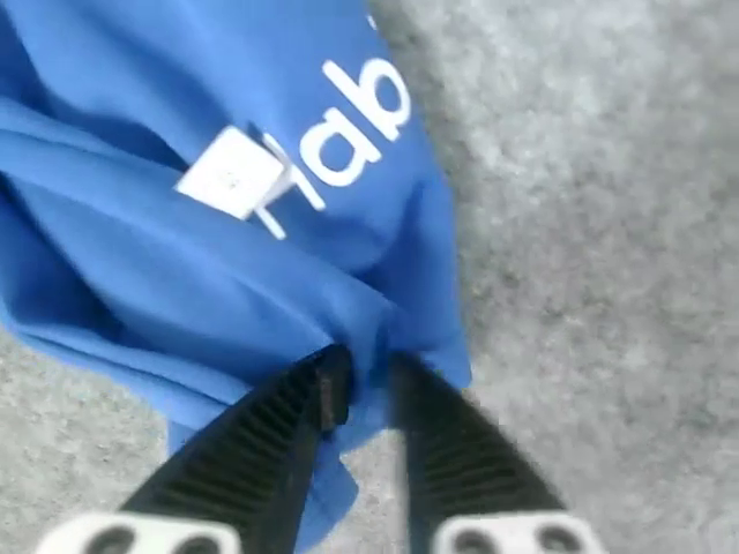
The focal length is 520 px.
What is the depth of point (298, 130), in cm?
11.9
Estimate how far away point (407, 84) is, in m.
0.120
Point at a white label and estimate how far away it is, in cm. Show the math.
Pixel: (234, 176)
Edges: (202, 154), (263, 201)
Span in the image = sqrt((263 - 202)^2 + (201 - 154)^2) = 77 px
Physical span ≈ 1.7 cm
Depth = focal length * physical span / span in the image = 520 * 1.7 / 77 = 11.5 cm
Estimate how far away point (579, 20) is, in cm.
11.2
